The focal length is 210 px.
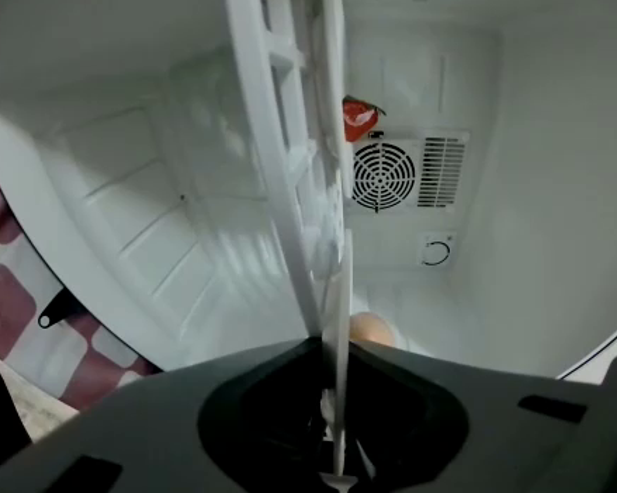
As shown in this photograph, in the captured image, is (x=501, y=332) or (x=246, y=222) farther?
(x=246, y=222)

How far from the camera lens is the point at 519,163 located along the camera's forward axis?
0.14 metres

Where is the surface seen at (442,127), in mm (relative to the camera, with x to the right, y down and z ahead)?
(138, -125, 178)

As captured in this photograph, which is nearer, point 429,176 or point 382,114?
point 382,114

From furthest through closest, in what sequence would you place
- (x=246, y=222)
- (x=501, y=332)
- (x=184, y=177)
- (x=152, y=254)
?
(x=246, y=222)
(x=184, y=177)
(x=152, y=254)
(x=501, y=332)

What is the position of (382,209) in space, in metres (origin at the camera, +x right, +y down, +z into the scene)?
(0.092, -0.045, 0.250)

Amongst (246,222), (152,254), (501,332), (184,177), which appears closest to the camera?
(501,332)

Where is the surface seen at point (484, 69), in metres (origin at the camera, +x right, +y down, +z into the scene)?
(0.169, -0.174, 0.128)

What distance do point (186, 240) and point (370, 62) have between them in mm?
302

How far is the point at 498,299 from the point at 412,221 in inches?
5.55

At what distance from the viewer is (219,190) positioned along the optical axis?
28.0 centimetres

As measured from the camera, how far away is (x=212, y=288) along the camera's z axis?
12.65 inches

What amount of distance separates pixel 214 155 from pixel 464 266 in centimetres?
37.0

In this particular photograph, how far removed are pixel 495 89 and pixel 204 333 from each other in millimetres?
472

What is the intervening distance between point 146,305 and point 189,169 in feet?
0.59

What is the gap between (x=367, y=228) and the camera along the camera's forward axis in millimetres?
277

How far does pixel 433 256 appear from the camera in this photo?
0.929 ft

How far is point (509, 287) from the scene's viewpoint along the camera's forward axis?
162 mm

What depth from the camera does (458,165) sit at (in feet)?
0.65

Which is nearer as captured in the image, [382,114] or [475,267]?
[382,114]

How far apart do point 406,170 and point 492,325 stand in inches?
8.08

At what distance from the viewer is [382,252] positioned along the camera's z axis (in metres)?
0.30

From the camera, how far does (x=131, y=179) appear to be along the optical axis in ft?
0.61
